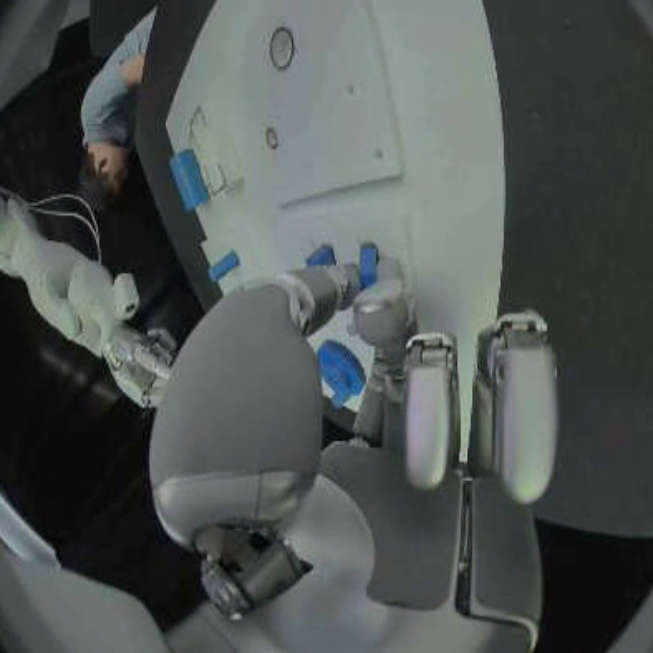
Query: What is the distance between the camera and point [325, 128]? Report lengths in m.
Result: Roughly 0.109 m.
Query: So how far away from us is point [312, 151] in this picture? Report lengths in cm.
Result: Roughly 12.2 cm from the viewpoint.
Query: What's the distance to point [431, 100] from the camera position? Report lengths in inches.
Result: About 3.0 in.
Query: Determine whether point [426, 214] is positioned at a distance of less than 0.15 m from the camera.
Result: yes
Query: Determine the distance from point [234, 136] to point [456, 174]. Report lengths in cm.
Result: Roughly 17.7 cm in a straight line.
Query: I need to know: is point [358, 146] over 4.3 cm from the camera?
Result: yes
